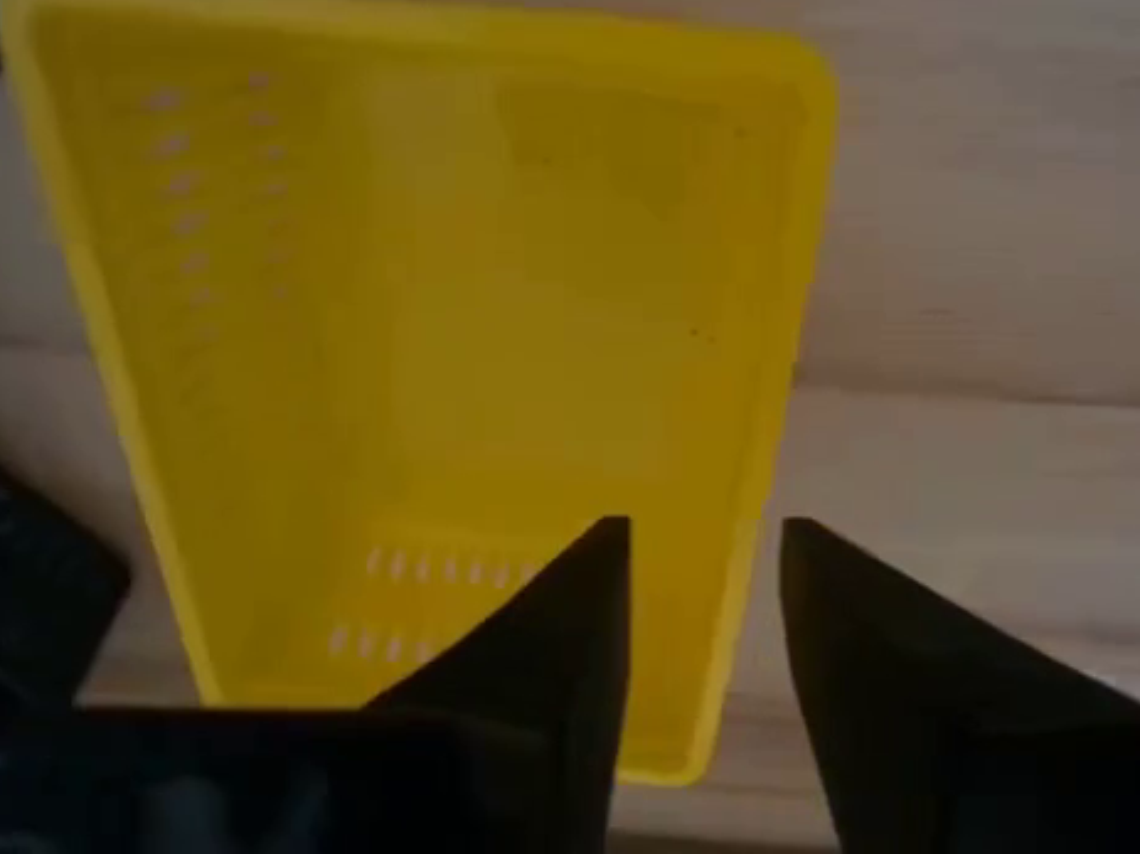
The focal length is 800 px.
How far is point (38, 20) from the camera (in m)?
0.10
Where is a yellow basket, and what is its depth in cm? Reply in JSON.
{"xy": [437, 217], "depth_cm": 17.6}
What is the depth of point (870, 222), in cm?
17.5
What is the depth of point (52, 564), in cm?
24.0
